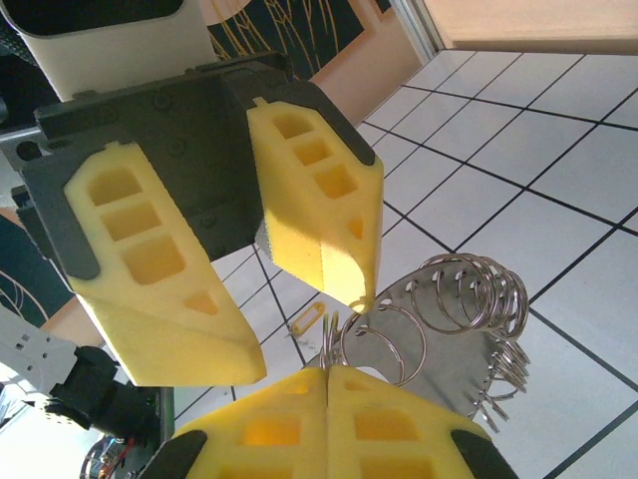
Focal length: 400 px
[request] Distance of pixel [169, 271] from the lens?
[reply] 8.9 centimeters
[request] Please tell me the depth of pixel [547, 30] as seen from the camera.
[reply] 53.6 centimeters
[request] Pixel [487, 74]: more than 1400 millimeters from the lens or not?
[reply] No
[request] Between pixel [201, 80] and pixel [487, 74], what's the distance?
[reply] 58.5 centimeters
